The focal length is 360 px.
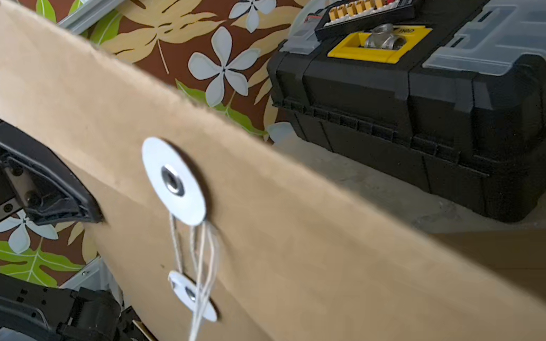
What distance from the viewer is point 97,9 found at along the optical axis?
538mm

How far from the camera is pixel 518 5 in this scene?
462mm

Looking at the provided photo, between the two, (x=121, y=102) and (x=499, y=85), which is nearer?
(x=121, y=102)

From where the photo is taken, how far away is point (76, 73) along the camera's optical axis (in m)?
0.095

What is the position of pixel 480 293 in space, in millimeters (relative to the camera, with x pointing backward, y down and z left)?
(-50, 14, -24)

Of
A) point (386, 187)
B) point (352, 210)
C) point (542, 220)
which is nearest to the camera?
point (352, 210)

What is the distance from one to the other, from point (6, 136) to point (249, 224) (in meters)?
0.171

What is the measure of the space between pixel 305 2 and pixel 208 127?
755 millimetres

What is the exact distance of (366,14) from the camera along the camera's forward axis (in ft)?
1.840

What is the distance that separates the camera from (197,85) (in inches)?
27.91

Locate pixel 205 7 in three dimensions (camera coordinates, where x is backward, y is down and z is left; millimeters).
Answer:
(-655, -283, 131)

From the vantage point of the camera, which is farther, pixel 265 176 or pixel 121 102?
pixel 121 102

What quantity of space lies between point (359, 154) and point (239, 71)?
28.9cm

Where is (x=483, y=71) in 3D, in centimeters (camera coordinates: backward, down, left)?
(-41.5, -9.1, -20.0)

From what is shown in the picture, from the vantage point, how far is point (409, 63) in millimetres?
472

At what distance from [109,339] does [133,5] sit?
50.7cm

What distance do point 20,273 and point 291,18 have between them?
2.518 ft

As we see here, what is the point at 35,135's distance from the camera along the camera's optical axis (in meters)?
0.132

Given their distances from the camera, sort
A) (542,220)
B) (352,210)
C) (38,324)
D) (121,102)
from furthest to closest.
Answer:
1. (542,220)
2. (38,324)
3. (121,102)
4. (352,210)

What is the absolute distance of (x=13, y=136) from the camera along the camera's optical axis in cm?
16.8

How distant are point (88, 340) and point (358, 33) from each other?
0.556 m

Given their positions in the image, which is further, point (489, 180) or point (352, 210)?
point (489, 180)

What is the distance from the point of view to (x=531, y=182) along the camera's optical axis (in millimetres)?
459
